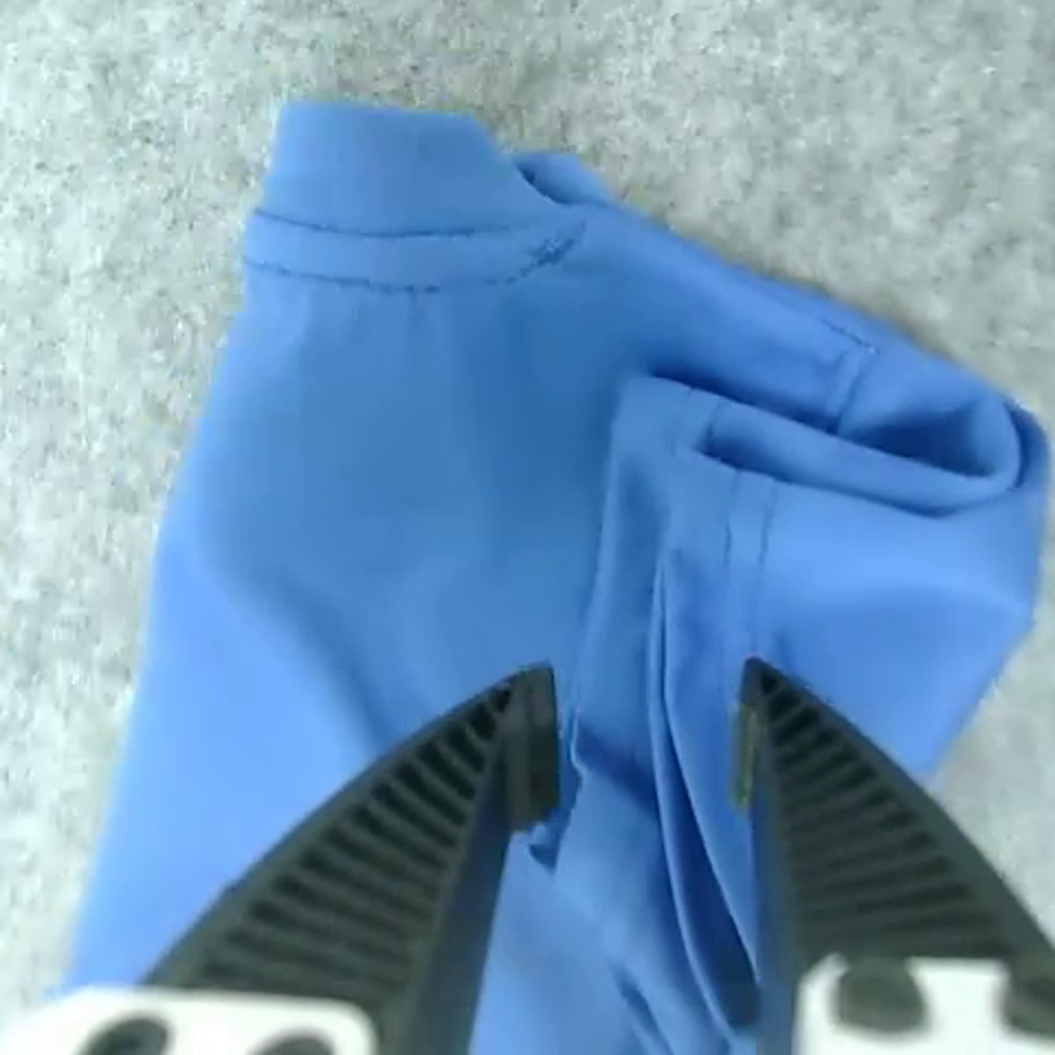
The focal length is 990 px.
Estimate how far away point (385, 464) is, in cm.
17.1
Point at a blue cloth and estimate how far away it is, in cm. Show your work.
Position in the image: (515, 429)
Edges: (160, 529), (978, 700)
Span in pixels = sqrt((978 - 160)^2 + (700 - 529)^2) = 836 px
Physical span: about 13.9 cm
Depth = focal length * physical span / span in pixels = 990 * 13.9 / 836 = 16.5 cm
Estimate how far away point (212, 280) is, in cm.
19.6
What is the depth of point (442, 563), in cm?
17.9
